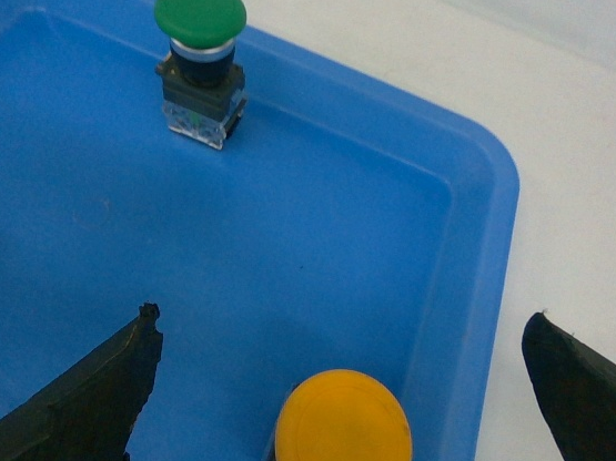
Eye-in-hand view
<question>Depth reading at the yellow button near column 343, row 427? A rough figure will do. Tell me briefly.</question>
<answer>12 cm.</answer>
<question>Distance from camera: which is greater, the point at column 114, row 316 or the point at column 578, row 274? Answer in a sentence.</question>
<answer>It would be the point at column 578, row 274.</answer>
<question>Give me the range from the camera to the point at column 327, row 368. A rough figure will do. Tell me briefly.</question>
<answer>Somewhere near 20 cm.</answer>
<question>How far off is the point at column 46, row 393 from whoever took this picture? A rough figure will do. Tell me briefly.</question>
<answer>Somewhere near 7 cm.</answer>
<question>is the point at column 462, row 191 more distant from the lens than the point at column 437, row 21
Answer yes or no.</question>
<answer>No</answer>
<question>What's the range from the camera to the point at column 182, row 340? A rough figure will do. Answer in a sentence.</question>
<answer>I'd estimate 20 cm.</answer>
